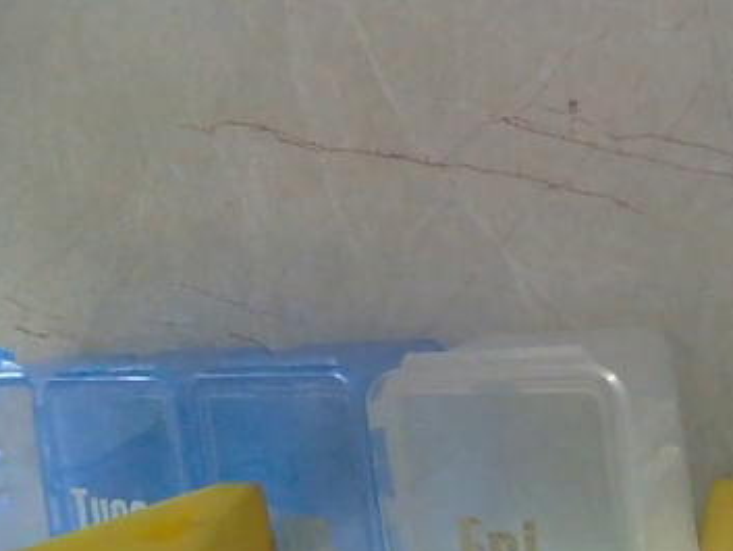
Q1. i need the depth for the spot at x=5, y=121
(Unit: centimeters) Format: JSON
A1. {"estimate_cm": 15.6}

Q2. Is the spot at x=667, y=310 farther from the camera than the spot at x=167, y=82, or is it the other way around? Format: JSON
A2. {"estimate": "spot at x=167, y=82"}

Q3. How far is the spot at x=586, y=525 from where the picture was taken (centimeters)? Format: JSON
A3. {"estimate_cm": 7.6}

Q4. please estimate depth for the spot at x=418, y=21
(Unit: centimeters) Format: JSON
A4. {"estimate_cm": 10.5}

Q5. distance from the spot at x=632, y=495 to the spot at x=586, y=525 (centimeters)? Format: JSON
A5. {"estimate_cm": 0.5}

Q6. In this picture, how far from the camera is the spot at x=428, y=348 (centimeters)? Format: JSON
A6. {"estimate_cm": 10.8}

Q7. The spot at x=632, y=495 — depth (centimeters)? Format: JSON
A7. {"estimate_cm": 7.5}

